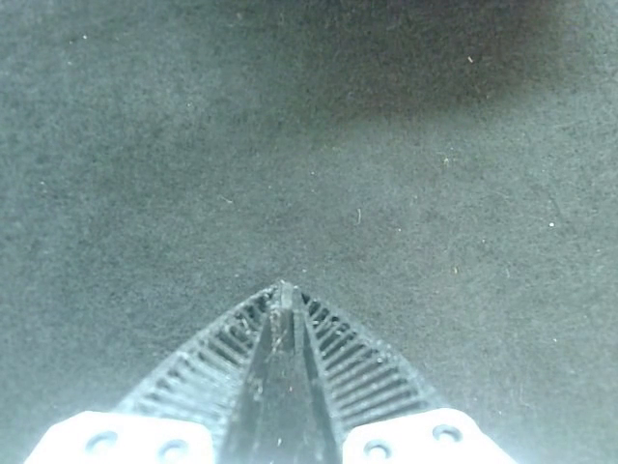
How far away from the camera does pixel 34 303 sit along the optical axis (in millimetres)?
149

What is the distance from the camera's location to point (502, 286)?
14.3 cm

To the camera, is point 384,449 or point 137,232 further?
point 137,232

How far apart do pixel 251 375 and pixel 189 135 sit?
0.300 feet

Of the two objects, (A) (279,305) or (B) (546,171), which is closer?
(A) (279,305)

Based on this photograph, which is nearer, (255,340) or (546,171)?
(255,340)

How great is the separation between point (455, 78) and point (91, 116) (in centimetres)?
12.8

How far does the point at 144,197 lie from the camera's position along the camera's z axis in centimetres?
15.2

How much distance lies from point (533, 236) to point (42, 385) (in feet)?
0.552

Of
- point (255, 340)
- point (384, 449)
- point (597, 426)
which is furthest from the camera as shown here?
point (597, 426)

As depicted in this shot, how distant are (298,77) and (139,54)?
0.192 ft

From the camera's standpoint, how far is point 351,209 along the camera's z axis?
5.79 inches

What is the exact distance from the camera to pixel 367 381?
9.0cm

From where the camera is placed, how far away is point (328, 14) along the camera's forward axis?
0.513ft

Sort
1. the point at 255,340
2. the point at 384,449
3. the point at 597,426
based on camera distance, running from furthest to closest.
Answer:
the point at 597,426 > the point at 255,340 > the point at 384,449

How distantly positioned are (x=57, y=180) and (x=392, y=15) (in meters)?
0.131

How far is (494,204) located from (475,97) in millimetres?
37

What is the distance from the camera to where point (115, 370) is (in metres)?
0.144

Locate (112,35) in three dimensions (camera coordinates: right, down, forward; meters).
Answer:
(-0.070, -0.069, 0.160)

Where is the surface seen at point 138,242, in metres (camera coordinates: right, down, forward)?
(-0.056, 0.006, 0.150)

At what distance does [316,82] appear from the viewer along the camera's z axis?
0.504ft

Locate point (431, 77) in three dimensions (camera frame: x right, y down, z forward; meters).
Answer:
(0.044, -0.051, 0.152)

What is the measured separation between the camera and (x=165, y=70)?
0.517ft
